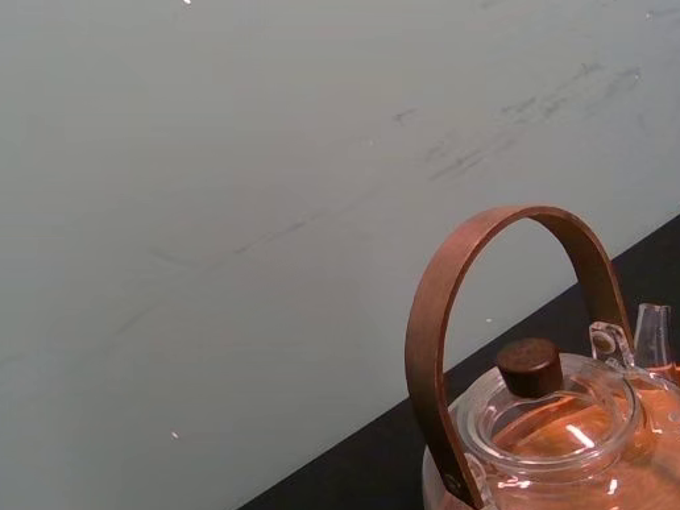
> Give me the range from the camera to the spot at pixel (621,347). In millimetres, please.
245 millimetres
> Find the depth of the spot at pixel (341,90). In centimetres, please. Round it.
39 centimetres
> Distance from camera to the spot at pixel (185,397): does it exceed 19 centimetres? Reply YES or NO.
YES
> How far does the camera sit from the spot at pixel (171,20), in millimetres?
346 millimetres
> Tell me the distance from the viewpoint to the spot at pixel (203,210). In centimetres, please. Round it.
38 centimetres
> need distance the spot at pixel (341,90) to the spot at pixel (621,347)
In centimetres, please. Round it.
26 centimetres
